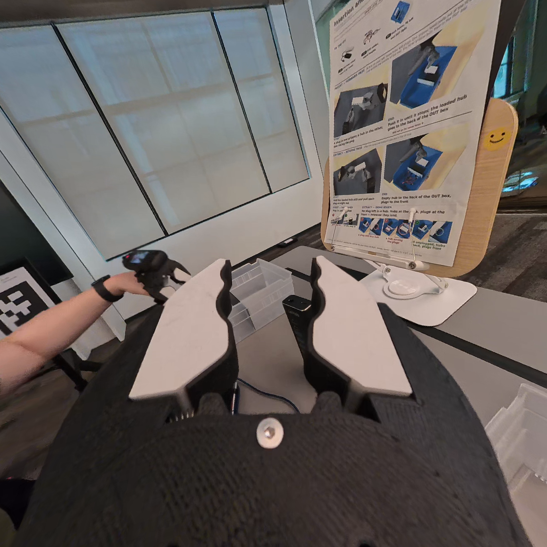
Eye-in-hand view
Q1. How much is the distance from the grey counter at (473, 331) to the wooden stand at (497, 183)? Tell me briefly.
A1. roughly 9.6 inches

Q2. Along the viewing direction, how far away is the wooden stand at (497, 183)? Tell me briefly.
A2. It's roughly 11.1 inches from the lens.

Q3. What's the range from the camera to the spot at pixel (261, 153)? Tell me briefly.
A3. I'd say 123.8 inches.

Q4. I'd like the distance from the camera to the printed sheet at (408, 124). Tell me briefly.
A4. About 14.1 inches from the camera.

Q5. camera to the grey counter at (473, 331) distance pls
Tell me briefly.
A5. I'd say 15.3 inches.

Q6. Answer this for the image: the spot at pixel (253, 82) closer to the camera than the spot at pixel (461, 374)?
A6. nope

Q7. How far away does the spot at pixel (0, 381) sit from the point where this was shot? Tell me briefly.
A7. Approximately 16.5 inches.

